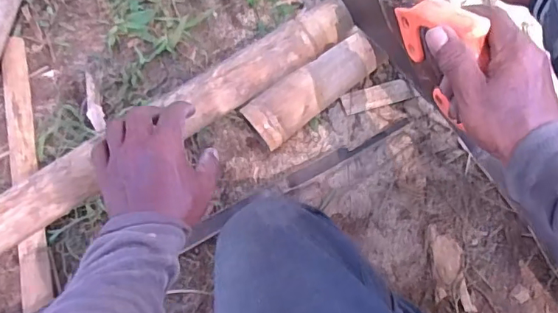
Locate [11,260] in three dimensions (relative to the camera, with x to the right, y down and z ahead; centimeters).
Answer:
(-36.5, 14.4, 73.5)

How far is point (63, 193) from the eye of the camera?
580mm

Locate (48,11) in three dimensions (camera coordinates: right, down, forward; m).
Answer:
(-0.384, -0.242, 0.924)

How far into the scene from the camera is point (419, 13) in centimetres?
41.9

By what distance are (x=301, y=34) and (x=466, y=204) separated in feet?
1.063

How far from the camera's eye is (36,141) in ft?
2.612

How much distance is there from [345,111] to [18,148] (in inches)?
18.89

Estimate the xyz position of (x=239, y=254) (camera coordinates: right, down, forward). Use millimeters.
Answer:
(-42, 105, 550)

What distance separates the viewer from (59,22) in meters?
0.913

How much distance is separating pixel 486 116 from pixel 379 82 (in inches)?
17.61

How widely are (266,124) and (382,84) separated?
0.645 ft

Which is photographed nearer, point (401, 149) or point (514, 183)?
point (514, 183)

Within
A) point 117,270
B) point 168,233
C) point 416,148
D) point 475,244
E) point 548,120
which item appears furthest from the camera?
point 416,148

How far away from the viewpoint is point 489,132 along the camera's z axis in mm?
352

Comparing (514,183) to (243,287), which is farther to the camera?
(243,287)

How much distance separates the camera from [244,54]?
607 mm

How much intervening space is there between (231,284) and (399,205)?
28.1 cm

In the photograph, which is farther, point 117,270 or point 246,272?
point 246,272

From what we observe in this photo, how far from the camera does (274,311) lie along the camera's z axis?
0.485 meters

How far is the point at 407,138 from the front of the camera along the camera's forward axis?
73.9 cm

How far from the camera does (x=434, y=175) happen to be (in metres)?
0.715

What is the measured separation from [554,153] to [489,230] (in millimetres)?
387

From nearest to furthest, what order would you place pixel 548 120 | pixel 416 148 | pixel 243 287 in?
pixel 548 120 → pixel 243 287 → pixel 416 148
